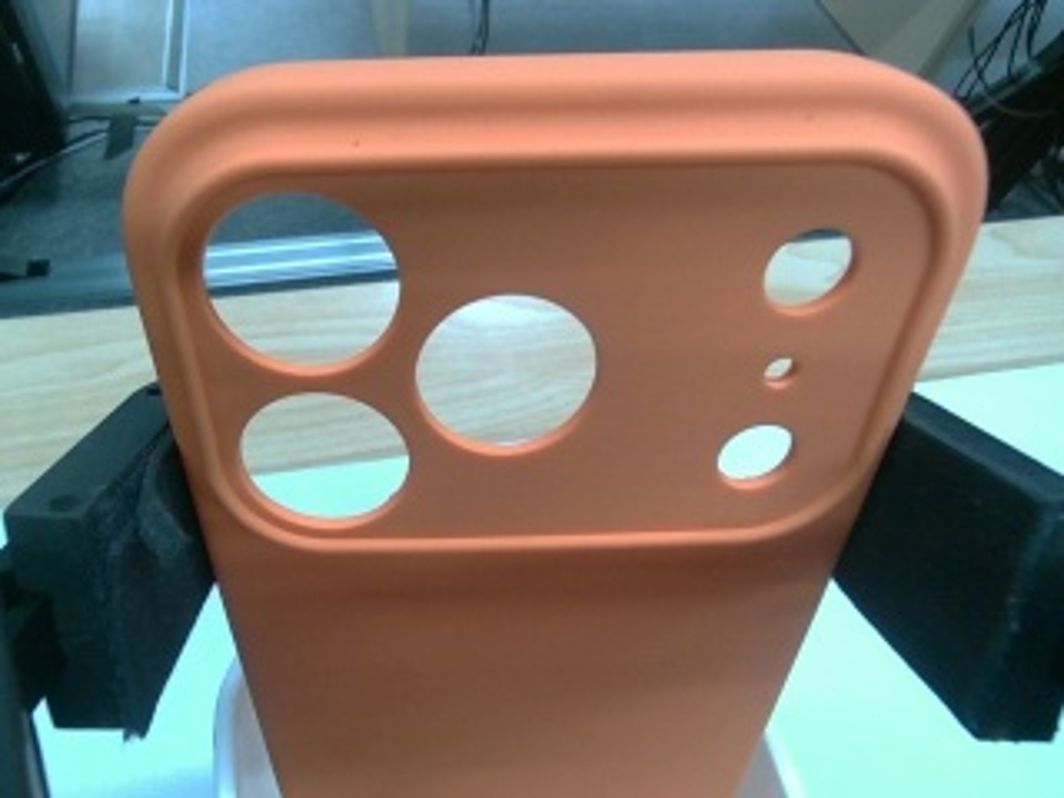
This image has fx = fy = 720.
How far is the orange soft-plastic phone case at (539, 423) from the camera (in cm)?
7.5
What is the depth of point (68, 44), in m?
1.403
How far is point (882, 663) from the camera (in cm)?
23.6
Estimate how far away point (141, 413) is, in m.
0.082
